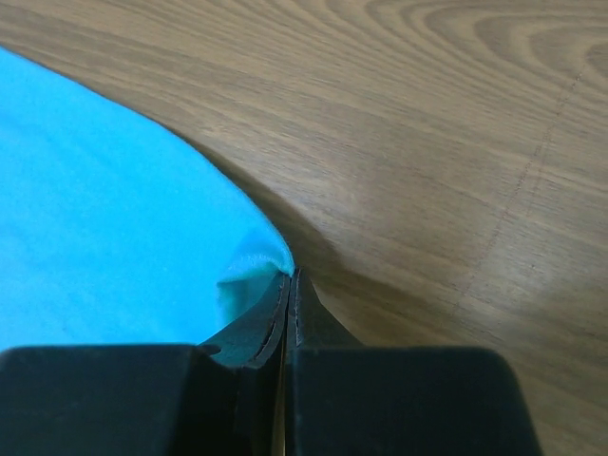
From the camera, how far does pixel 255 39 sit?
0.184m

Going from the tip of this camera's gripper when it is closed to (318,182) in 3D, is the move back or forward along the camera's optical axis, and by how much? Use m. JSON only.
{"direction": "forward", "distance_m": 0.023}

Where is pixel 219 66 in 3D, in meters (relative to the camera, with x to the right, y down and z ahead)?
(-0.044, -0.084, 0.191)

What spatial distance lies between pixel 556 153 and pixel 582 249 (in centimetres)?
3.7

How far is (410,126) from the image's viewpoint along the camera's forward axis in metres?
0.159

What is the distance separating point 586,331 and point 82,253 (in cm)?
24.7

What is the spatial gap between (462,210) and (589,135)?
5.2 cm

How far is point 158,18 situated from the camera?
0.670 feet

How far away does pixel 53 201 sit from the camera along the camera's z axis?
0.223 metres

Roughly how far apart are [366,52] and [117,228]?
0.521ft

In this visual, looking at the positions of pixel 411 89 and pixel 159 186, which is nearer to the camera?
pixel 411 89

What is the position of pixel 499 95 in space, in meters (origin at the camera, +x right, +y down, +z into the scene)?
(0.077, -0.054, 0.148)

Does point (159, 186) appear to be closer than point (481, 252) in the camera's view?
No

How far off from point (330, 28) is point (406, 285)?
0.121 m

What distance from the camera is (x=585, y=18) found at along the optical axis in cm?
13.9

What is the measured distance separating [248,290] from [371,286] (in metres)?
0.058

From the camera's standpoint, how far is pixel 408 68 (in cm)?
16.0

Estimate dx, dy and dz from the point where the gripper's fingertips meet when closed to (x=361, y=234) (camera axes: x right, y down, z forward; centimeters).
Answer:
(3.0, -1.8, 1.6)

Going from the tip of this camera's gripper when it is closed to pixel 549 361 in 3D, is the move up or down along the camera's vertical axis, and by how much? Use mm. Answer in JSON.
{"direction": "down", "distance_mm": 30}

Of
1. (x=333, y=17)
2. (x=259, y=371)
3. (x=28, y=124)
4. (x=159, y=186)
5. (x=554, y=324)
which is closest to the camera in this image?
(x=259, y=371)

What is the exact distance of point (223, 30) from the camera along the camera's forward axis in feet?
0.624

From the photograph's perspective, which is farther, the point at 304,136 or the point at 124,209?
the point at 124,209

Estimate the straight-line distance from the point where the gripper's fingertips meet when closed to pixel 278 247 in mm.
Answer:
27

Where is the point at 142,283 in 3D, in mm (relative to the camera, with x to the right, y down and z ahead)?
(-89, 29, 202)

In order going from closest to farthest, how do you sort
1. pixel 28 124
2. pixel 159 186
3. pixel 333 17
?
1. pixel 333 17
2. pixel 159 186
3. pixel 28 124

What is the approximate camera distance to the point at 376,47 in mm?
164

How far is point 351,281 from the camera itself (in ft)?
0.546
